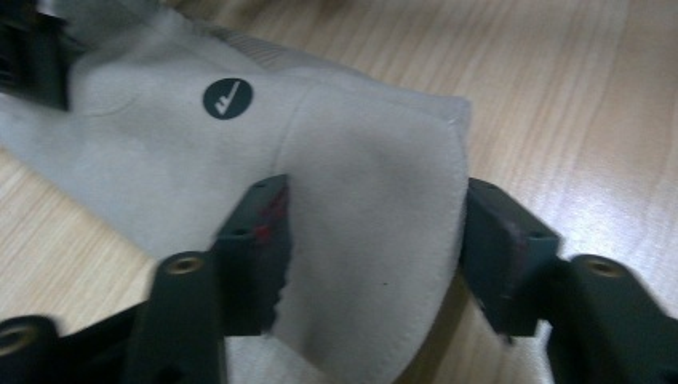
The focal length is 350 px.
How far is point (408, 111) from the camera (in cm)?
9.8
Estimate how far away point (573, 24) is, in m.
0.128
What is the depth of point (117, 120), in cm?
11.4
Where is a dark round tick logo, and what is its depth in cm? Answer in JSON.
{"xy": [229, 93], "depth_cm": 10.1}
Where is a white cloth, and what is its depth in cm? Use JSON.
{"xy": [159, 164], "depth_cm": 11.2}
